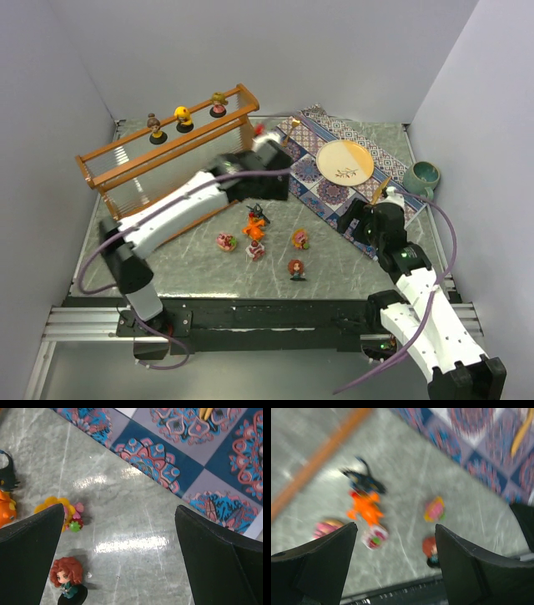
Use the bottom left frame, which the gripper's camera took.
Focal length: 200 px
1. What's the distance between the gripper's fingertips and the red-haired doll seen at column 66, row 575?
1: 189 mm
2: 108 mm
1: 189 mm
